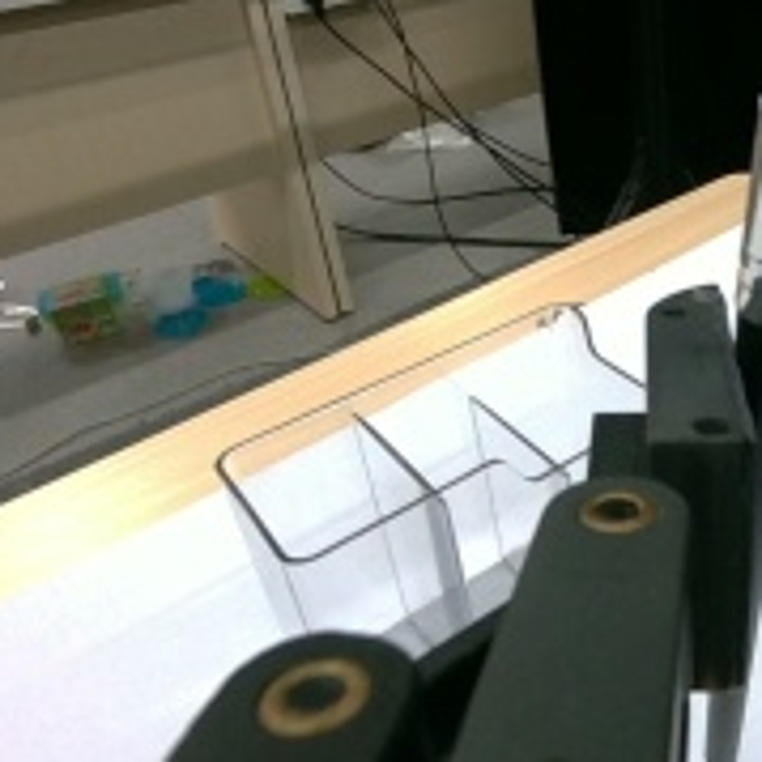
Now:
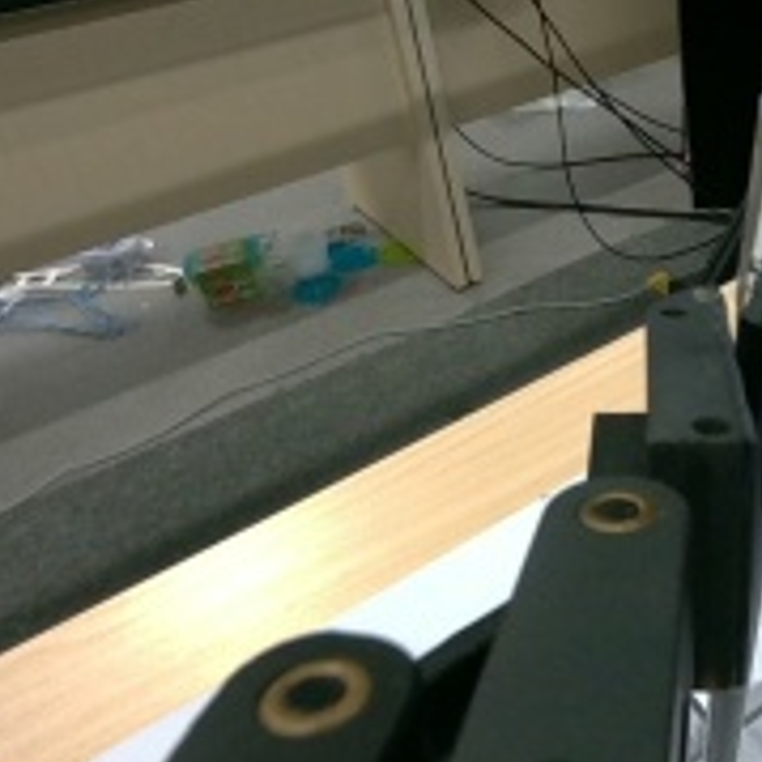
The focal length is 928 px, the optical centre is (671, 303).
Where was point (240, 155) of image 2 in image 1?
[98, 185]
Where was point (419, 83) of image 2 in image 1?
[284, 114]
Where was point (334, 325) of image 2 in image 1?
[199, 359]
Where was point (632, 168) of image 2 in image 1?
[505, 201]
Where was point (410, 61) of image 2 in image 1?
[275, 93]
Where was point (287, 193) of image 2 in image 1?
[150, 232]
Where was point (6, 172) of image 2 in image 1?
out of view
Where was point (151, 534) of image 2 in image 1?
out of view
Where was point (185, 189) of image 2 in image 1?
[38, 219]
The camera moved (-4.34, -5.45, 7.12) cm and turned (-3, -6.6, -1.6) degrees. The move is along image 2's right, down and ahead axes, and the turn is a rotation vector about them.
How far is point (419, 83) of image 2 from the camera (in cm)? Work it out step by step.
Match in image 1: (284, 114)
Lens distortion: small
With the camera's turn undone = (284, 114) rotated by (3, 6.6, 1.6) degrees = (406, 62)
Shift in y = 62 - 83 = -21 px
Pixels from centre = 62 - 303 = -241 px
Depth = (focal length * move down - pixels from centre * move ahead) / shift = (928 * (-5.45) - (-241) * 7.12) / (-21) = (-5057.6 - (-1715.92)) / (-21) = -3341.68 / (-21) = 159.1 cm
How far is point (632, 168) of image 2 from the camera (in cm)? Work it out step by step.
Match in image 1: (505, 201)
Lens distortion: small
With the camera's turn undone = (505, 201) rotated by (3, 6.6, 1.6) degrees = (616, 150)
Shift in y = 150 - 168 = -18 px
Pixels from centre = 150 - 303 = -153 px
Depth = (focal length * move down - pixels from centre * move ahead) / shift = (928 * (-5.45) - (-153) * 7.12) / (-18) = (-5057.6 - (-1089.36)) / (-18) = -3968.24 / (-18) = 220.5 cm
